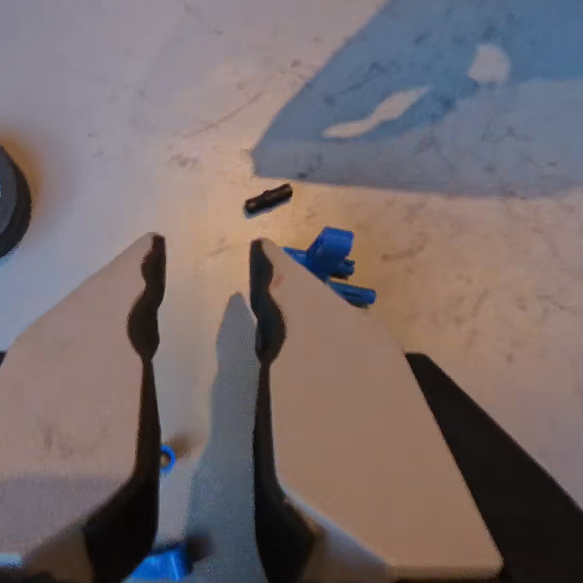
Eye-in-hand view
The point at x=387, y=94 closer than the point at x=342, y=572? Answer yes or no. no
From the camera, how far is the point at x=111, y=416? about 3.1 in
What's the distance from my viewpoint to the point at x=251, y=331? about 7.1 in
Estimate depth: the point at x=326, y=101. about 7.8 in
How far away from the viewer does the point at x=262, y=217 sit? about 7.4 in
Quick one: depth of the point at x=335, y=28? about 8.0 in
